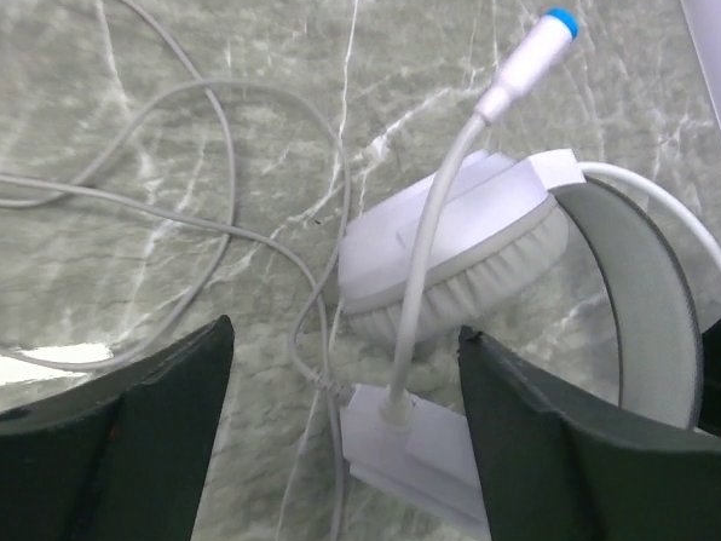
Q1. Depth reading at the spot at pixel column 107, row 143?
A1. It's about 25.0 cm away.

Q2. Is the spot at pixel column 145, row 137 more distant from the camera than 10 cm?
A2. yes

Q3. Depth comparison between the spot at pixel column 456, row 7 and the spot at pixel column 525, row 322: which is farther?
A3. The spot at pixel column 456, row 7 is further away.

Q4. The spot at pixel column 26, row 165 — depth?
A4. Depth: 23.3 cm.

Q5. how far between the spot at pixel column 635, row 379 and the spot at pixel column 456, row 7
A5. 29.7 cm or so.

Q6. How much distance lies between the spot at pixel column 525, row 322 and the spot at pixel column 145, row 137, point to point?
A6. Approximately 26.0 cm.

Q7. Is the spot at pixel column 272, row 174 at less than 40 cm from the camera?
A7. yes

